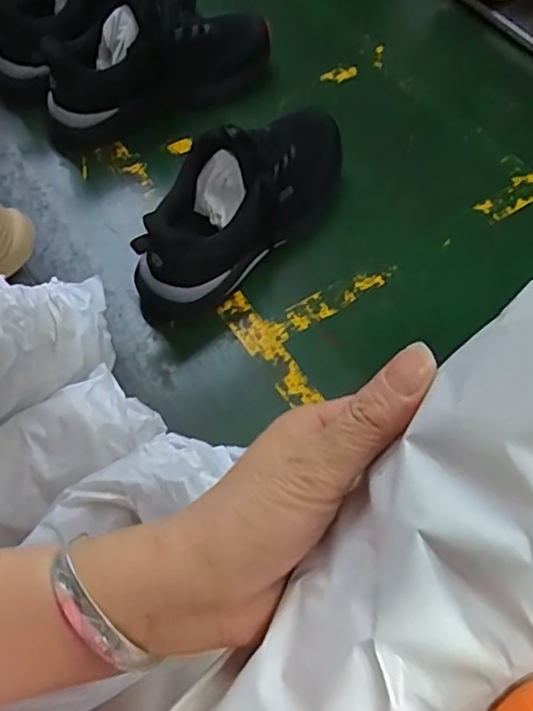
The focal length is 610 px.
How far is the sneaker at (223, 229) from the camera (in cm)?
65.7
